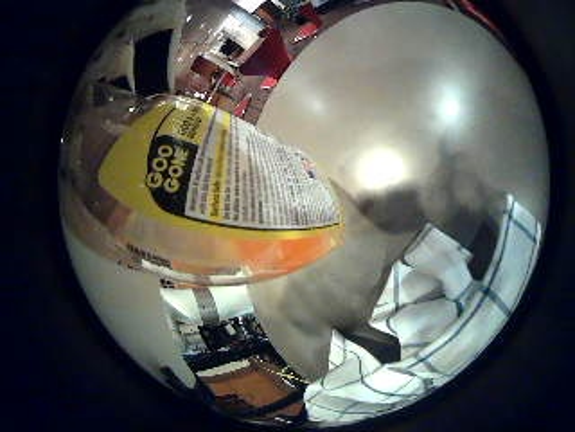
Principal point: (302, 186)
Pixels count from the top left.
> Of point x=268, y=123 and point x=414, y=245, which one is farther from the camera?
point x=268, y=123
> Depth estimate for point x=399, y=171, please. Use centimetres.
11.3
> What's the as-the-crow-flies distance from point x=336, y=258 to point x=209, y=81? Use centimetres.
674.1
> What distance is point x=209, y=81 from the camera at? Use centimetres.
382.2
